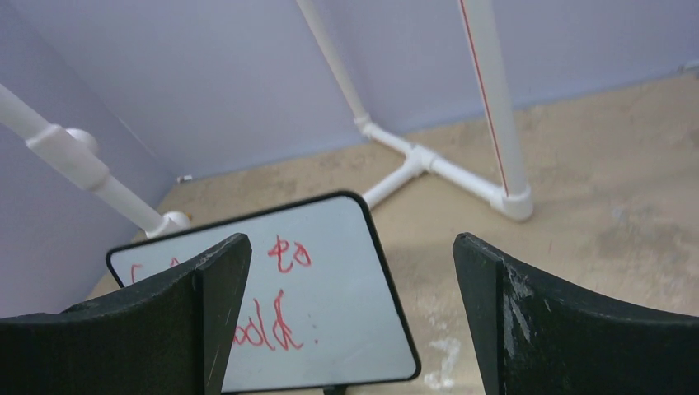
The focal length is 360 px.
pixel 158,136 z distance from camera: 91.3 cm
pixel 432,141 / pixel 419,306 distance: 32.7 cm
pixel 677,267 depth estimate: 34.8 cm
pixel 432,141 vs pixel 283,151 nearer: pixel 432,141
est. distance pixel 283,151 to pixel 312,69: 23.1 cm
